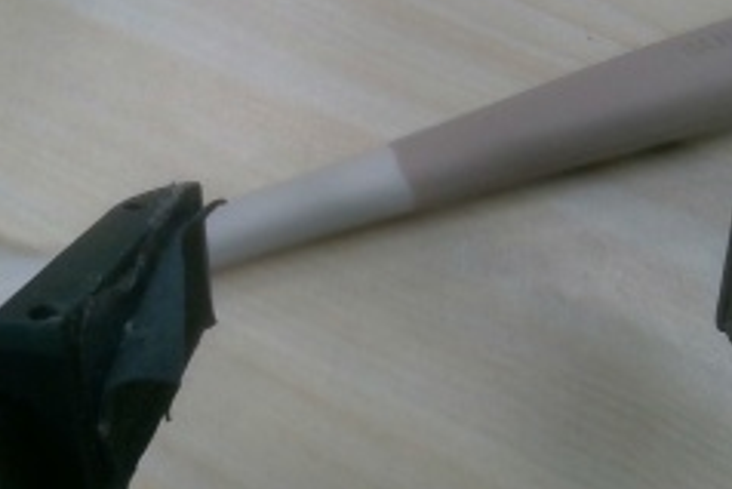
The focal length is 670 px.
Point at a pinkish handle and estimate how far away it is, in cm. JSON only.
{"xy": [690, 81], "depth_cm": 13.9}
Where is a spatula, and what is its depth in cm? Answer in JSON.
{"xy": [552, 118], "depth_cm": 14.2}
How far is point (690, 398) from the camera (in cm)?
13.2
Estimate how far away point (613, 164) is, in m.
0.149
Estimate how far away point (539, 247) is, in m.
0.145
